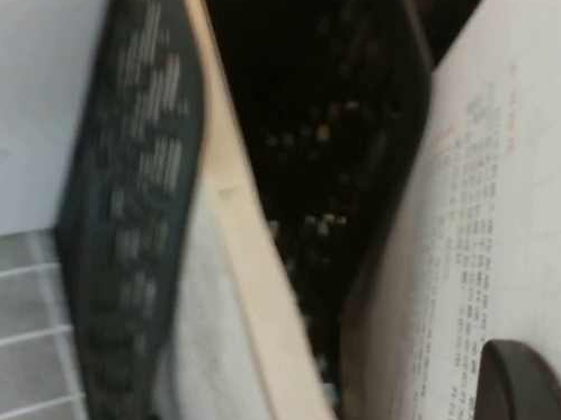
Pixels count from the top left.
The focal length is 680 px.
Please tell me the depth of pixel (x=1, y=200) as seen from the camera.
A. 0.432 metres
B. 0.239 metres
A.

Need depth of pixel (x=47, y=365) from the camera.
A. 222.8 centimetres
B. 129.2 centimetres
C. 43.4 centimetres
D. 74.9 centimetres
C.

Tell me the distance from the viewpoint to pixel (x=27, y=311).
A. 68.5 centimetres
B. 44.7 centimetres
B.

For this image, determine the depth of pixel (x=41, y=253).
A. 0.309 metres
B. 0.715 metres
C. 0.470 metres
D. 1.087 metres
C.

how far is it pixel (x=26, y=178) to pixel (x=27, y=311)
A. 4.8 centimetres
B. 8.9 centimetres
B.

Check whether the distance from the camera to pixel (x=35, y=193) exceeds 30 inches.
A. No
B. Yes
A.

